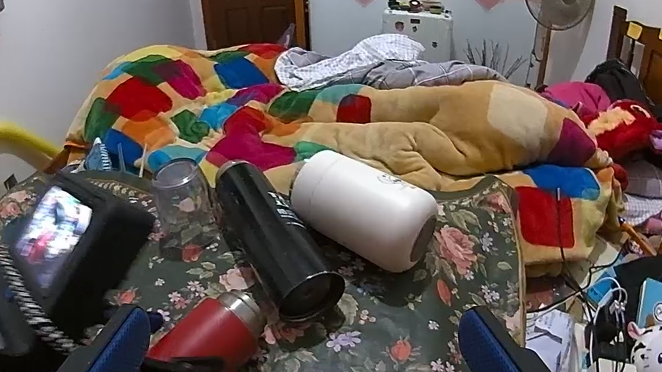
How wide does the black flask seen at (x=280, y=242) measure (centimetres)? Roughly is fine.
6 centimetres, roughly.

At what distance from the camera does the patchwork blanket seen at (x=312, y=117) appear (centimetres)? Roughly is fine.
Estimated at 84 centimetres.

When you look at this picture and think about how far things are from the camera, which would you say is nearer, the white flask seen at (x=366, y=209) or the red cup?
The nearer one is the red cup.

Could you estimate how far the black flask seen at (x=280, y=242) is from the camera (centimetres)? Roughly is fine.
Its depth is about 32 centimetres.

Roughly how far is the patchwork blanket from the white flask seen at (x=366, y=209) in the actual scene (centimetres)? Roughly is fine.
About 56 centimetres.

